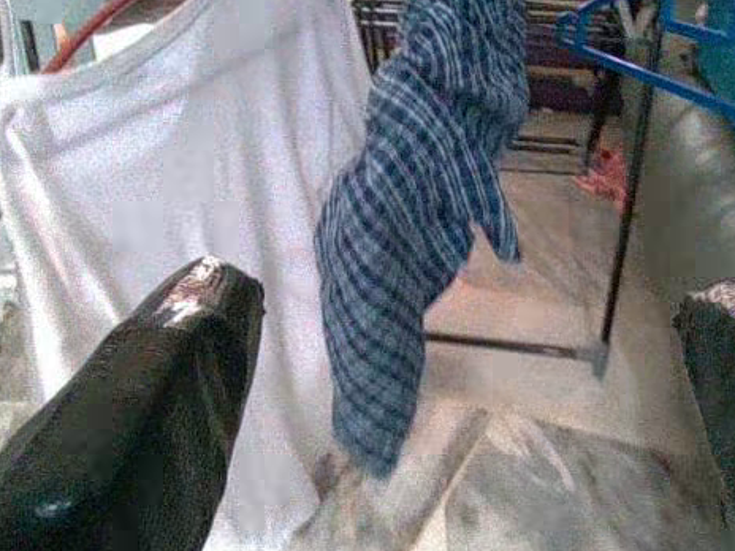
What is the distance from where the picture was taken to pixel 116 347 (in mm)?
74

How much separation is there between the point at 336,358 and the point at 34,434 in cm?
43.5

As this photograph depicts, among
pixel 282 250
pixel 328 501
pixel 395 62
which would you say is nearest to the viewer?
pixel 395 62

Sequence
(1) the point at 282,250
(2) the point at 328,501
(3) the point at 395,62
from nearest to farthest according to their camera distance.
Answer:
(3) the point at 395,62 → (1) the point at 282,250 → (2) the point at 328,501

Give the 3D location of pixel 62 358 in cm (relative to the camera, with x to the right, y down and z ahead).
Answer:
(-22.6, 6.2, 49.3)

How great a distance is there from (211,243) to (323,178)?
0.501 feet

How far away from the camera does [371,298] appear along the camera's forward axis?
46.3 centimetres

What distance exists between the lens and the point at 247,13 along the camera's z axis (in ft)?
1.819

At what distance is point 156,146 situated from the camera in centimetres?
51.1

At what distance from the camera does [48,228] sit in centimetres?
45.4

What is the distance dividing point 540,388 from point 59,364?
0.769 m

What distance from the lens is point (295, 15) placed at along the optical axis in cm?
59.1

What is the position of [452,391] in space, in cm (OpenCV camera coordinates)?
(14.3, 19.4, 105.6)

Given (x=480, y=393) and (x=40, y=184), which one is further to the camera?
(x=480, y=393)

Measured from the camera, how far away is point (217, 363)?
0.270ft

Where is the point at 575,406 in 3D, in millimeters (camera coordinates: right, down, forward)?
(340, 213, 1017)

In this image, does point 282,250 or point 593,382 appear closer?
point 282,250

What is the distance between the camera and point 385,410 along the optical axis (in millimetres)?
503

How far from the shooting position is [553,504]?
889 millimetres

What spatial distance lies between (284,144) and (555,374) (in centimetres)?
66.8

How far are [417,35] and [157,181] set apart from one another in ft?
0.769

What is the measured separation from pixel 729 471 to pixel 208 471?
70mm
